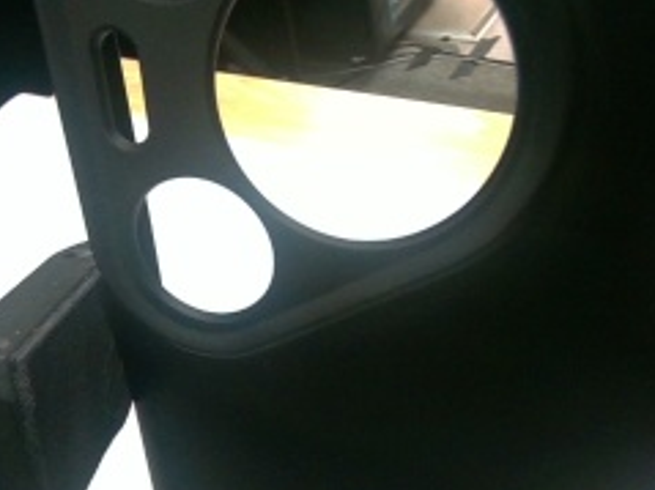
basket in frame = NO
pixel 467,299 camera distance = 2.8 inches
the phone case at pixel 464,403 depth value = 3.1 inches
